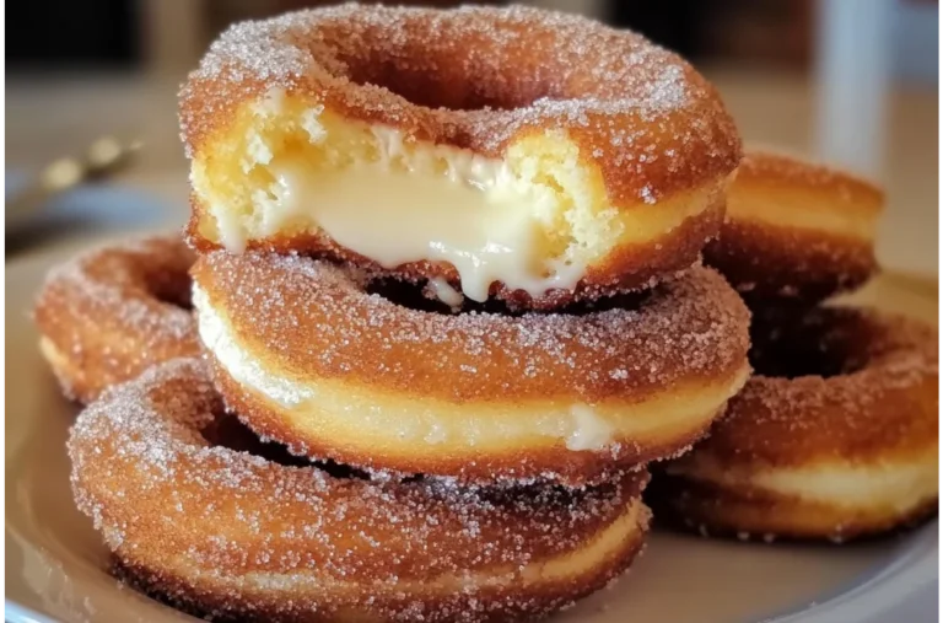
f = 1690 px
(1) Is distance camera to the donut at (x=467, y=374) smaller than 41 cm?
Solution: yes
(2) Could you estimate how far the point at (x=287, y=429) is from the camera?
Solution: 27.6 cm
(3) From the camera's point of view, is the point at (x=561, y=164) more than 50 cm away?
Solution: no
(4) Please tell me the depth of the point at (x=489, y=194) as seen from the camera.
Solution: 28.5 cm
(5) Compute the norm of the vector from the donut at (x=467, y=374) to the point at (x=561, y=164).
Solution: 3.8 cm
(6) At what distance from the camera does the point at (x=669, y=322) appear?
Solution: 28.4 cm
